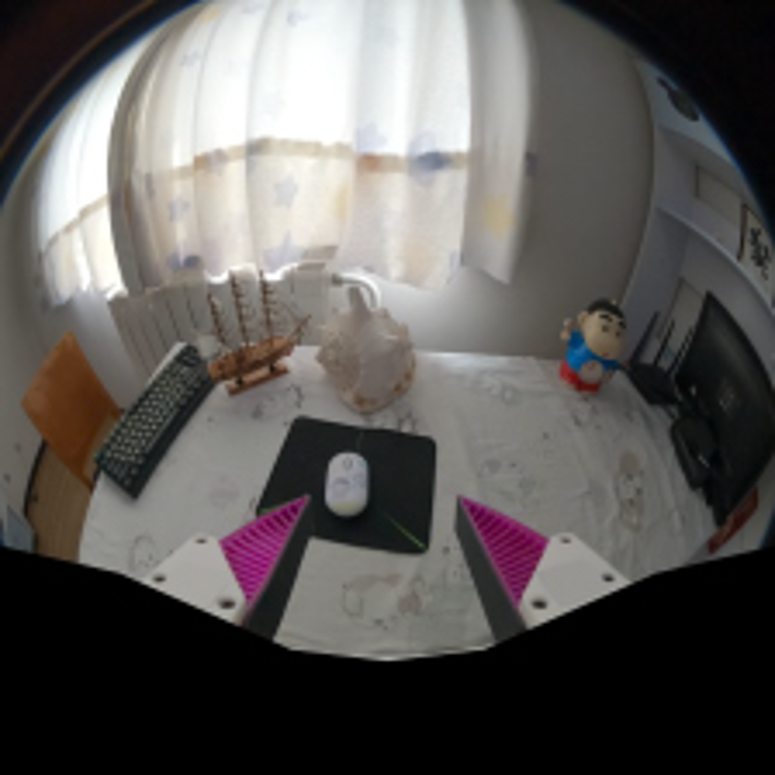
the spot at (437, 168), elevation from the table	394 mm
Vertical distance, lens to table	410 mm
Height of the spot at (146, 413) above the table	44 mm
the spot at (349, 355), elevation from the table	84 mm
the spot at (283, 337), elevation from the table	72 mm
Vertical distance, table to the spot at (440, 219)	278 mm
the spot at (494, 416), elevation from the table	0 mm
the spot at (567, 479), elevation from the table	0 mm
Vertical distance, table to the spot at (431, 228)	254 mm
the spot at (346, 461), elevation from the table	32 mm
